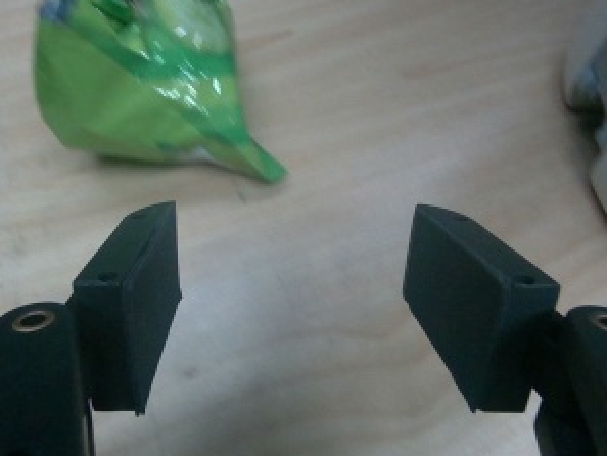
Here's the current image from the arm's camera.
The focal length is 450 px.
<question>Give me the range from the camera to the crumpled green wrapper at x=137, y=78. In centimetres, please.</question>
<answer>Roughly 14 centimetres.</answer>
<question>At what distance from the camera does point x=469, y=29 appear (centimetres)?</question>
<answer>Roughly 23 centimetres from the viewpoint.</answer>
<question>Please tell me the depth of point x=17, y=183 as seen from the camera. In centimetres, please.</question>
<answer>Estimated at 18 centimetres.</answer>
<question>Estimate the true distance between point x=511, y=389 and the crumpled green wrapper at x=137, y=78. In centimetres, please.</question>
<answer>Close to 13 centimetres.</answer>
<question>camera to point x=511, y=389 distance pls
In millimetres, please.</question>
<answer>Point x=511, y=389 sits about 76 millimetres away.</answer>
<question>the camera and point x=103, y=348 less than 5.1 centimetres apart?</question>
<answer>Nope</answer>
